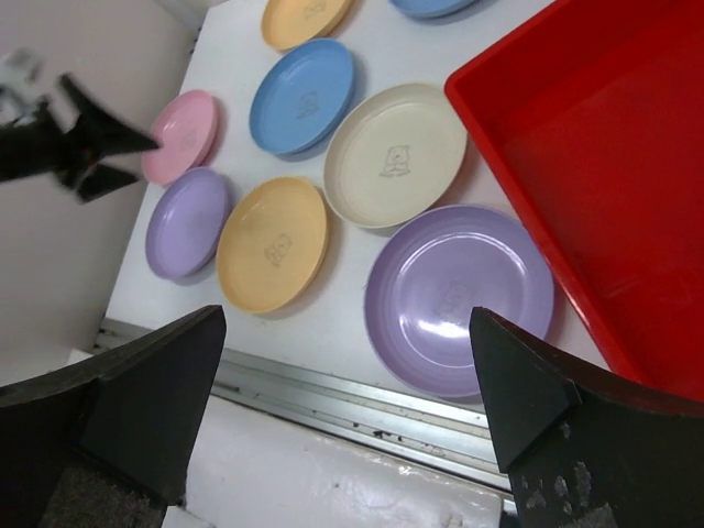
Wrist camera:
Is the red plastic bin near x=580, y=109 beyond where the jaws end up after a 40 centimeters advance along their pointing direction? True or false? false
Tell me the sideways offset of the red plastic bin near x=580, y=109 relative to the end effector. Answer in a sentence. Compared with the fingertips, the red plastic bin near x=580, y=109 sits off to the side by 23.1 centimeters right.
